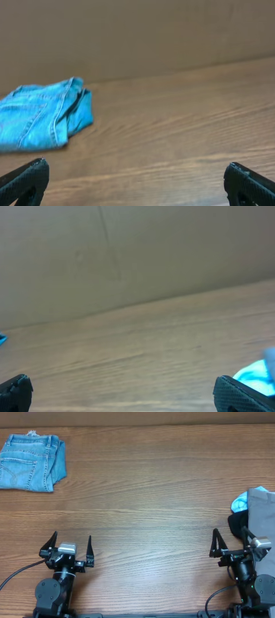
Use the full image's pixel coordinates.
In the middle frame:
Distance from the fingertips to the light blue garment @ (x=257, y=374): 26.9 cm.
